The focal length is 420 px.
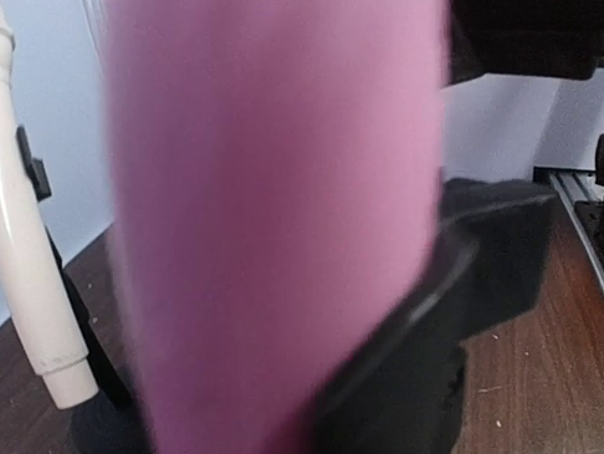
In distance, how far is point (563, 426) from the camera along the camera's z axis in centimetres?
23.4

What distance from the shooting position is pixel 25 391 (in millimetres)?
340

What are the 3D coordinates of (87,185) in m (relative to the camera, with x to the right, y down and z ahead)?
(-0.370, -0.075, 0.659)

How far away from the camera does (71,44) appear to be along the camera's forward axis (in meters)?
0.606

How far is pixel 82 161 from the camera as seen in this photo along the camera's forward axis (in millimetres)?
649

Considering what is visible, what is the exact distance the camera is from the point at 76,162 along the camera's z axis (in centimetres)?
63.4

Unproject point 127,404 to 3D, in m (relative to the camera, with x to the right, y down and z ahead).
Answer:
(-0.138, 0.140, 0.291)

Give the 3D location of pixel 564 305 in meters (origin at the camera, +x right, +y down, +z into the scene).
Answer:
(0.248, 0.069, 0.336)

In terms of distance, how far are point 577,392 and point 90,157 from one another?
2.472ft

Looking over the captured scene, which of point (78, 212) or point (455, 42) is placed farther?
point (78, 212)

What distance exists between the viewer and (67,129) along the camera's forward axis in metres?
0.612

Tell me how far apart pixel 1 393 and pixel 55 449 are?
4.99 inches

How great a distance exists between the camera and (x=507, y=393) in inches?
10.65

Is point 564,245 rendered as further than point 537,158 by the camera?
No

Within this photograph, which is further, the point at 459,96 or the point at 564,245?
the point at 459,96

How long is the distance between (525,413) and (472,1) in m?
0.264

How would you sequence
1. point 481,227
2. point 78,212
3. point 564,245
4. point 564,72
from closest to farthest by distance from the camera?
1. point 481,227
2. point 564,72
3. point 564,245
4. point 78,212

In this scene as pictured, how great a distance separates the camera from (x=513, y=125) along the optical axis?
1.858ft

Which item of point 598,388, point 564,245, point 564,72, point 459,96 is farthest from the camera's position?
point 459,96

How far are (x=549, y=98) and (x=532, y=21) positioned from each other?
0.507 m

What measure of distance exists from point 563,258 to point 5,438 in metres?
0.596

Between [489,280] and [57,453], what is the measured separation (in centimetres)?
35.9

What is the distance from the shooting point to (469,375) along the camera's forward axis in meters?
0.296
